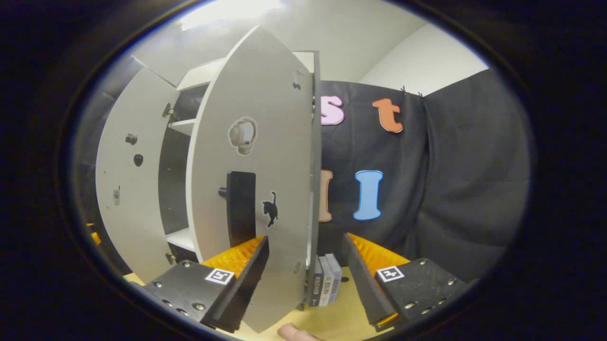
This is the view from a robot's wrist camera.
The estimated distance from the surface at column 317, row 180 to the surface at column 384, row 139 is 65.8 cm.
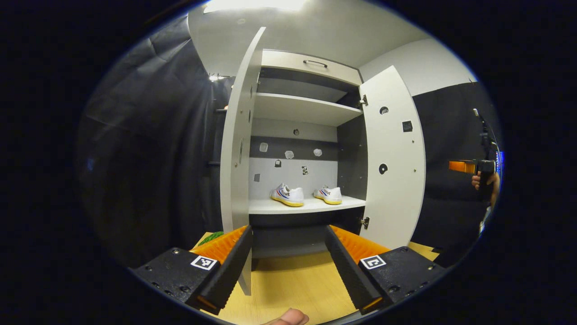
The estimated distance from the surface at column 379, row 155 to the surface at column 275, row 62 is 58.7 cm.
